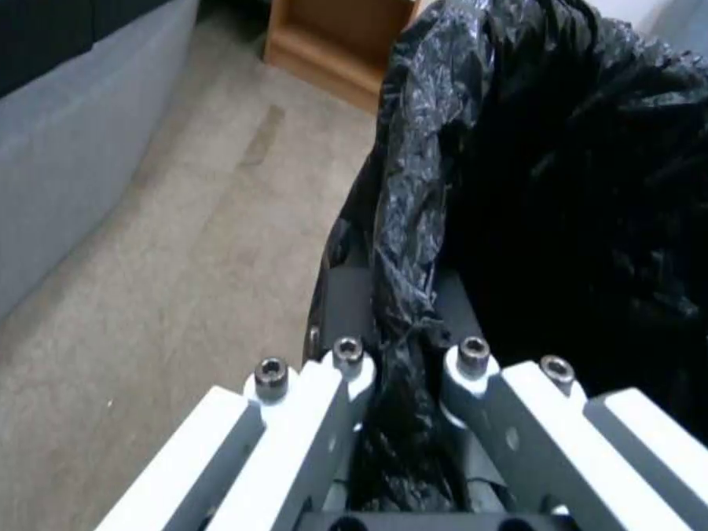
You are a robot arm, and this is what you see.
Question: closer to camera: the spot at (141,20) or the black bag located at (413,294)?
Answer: the black bag located at (413,294)

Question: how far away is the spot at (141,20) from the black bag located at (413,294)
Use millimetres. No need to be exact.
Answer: 674 millimeters

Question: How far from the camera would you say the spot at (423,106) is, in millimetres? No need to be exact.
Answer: 118 millimeters

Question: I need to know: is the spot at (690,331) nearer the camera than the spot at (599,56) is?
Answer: no

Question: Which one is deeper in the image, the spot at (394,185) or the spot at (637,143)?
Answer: the spot at (637,143)

